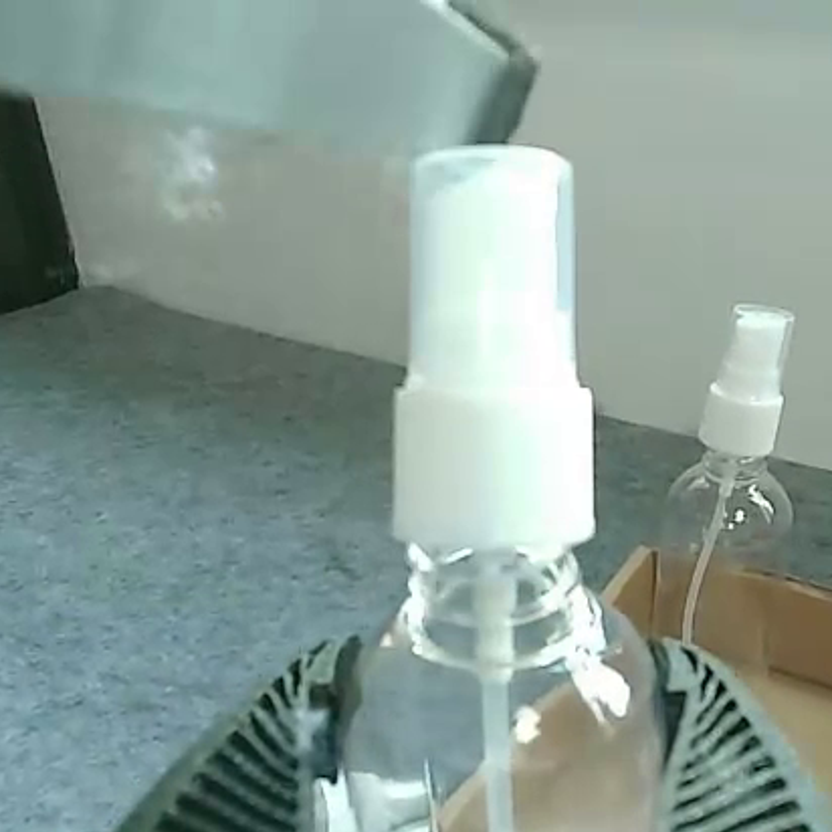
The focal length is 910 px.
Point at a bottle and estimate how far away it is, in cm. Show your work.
Pixel: (725, 515)
Edge pixels: (679, 476), (786, 493)
Size in pixels = √((786 − 679)² + (493 − 476)²) = 108 px
Physical size ≈ 3.4 cm
Depth = focal length × physical size ÷ size in pixels = 910 × 3.4 ÷ 108 = 28.6 cm
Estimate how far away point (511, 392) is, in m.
0.090
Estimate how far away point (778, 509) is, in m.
0.287
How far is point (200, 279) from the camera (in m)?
0.663
